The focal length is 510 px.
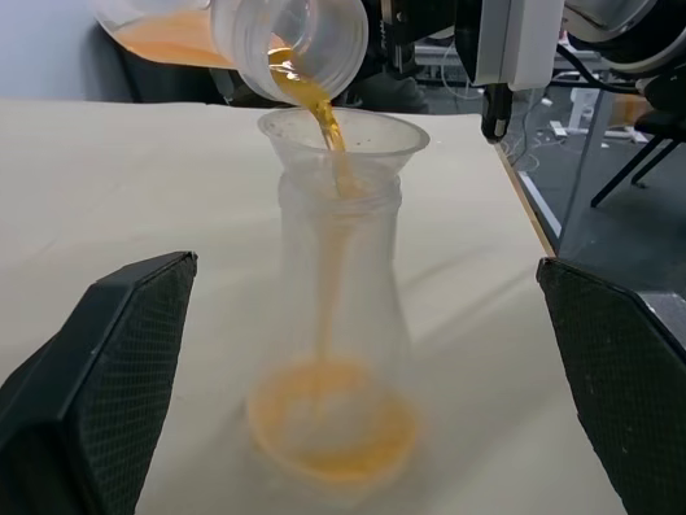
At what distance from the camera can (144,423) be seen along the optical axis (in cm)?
7.3

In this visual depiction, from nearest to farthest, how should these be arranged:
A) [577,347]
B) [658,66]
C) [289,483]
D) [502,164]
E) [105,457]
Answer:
[105,457]
[577,347]
[289,483]
[658,66]
[502,164]

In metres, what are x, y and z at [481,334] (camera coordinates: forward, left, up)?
(0.301, -0.080, -0.044)

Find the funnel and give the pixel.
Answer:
(349, 135)

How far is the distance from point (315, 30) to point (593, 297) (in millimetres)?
129

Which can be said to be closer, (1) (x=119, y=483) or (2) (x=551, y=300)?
(1) (x=119, y=483)

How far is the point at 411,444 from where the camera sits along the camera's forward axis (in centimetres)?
23.2

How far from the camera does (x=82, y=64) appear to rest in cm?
85.8

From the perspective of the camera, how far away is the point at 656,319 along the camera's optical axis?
0.069m

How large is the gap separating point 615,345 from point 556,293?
0.021 m

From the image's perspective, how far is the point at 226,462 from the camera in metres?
0.220

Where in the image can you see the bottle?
(339, 318)

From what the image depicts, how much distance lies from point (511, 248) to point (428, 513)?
0.232 meters

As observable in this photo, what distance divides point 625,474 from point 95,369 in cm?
7.3

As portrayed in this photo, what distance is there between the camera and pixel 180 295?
0.306ft

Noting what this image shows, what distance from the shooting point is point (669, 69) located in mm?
307

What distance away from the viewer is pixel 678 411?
2.54 inches

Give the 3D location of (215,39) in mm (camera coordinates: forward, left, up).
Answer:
(190, 48, 83)

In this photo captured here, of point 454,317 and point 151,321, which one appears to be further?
point 454,317
